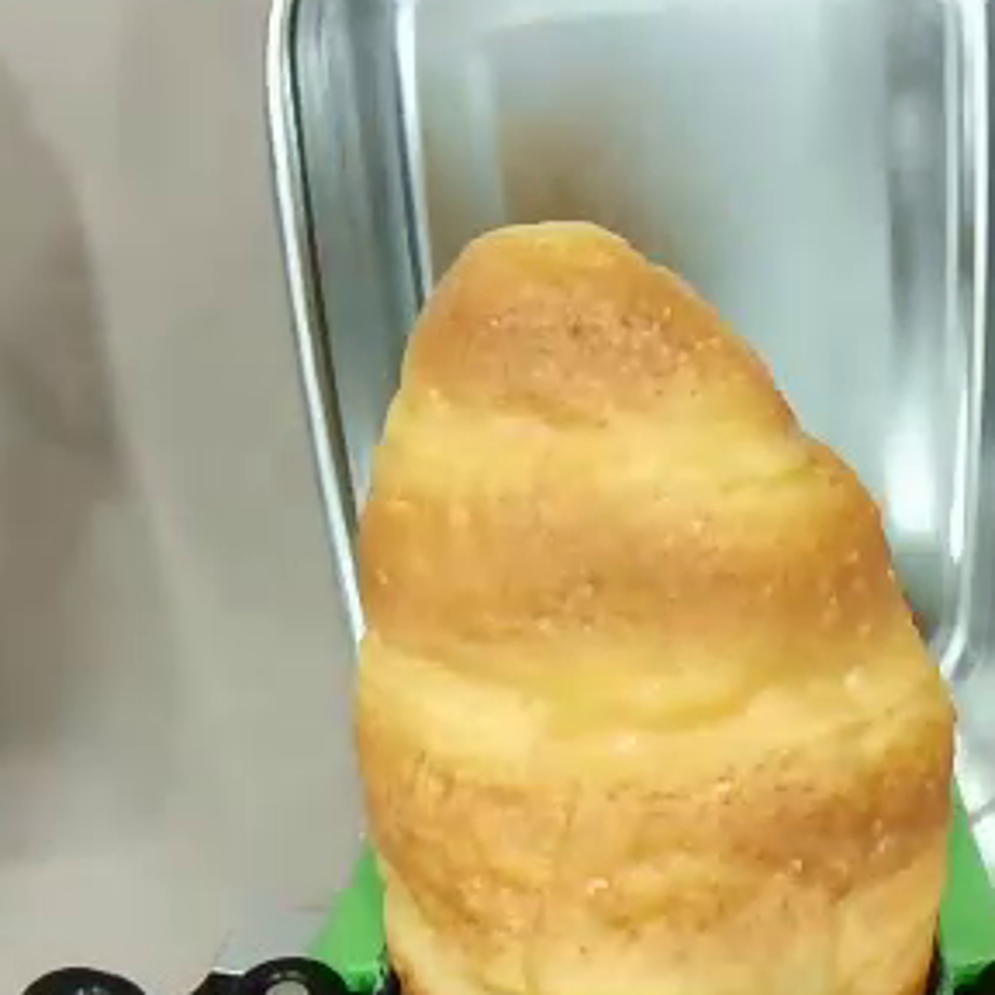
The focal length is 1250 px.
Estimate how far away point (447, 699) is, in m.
0.098
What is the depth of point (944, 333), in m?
0.231
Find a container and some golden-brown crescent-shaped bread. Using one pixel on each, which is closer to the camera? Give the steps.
Container: at (844, 50), depth ~ 21.1 cm
Golden-brown crescent-shaped bread: at (658, 720), depth ~ 9.4 cm
Compare the depths: 9.4 < 21.1
Answer: golden-brown crescent-shaped bread
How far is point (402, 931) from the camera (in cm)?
10.5
